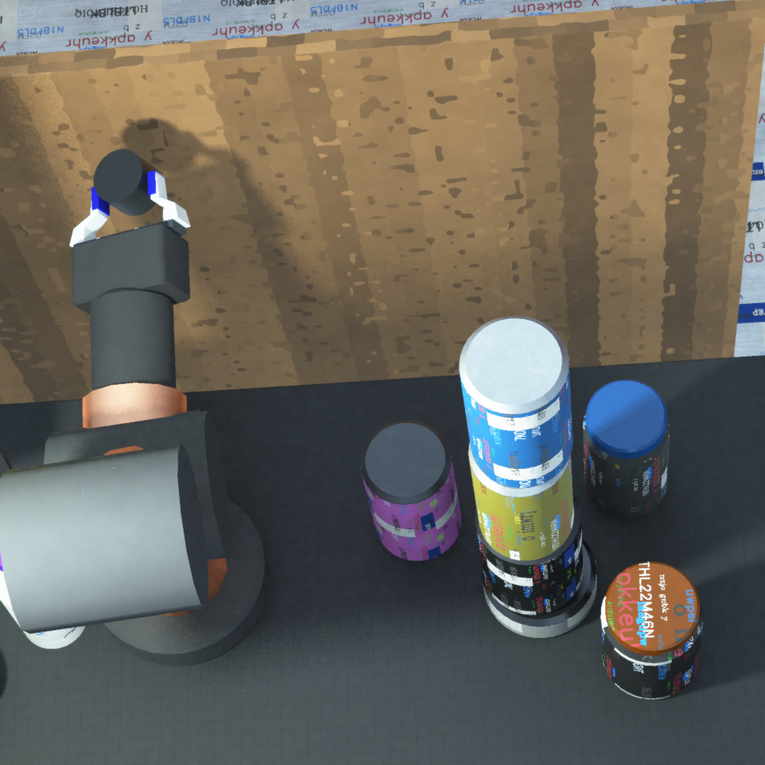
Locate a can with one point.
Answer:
(517, 401)

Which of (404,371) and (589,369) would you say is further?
(404,371)

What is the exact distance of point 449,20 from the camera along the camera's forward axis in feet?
8.73

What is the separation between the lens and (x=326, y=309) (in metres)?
2.13

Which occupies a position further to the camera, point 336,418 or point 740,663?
point 336,418

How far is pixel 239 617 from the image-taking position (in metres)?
1.68

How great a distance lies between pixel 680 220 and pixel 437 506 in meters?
0.48

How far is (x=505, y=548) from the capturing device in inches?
60.85

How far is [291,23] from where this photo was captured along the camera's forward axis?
268.0 cm

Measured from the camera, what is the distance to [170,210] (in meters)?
1.73

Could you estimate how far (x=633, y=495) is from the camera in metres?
1.68

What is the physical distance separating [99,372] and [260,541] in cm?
17.6

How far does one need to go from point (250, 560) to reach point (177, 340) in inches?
20.53

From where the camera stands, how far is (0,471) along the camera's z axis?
63.95 inches

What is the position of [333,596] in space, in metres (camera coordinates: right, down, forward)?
(-0.037, 0.163, 1.719)

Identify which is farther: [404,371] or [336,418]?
[404,371]

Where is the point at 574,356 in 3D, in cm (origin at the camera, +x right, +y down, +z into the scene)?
(18.9, -2.6, 223.3)

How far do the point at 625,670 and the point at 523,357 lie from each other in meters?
0.35
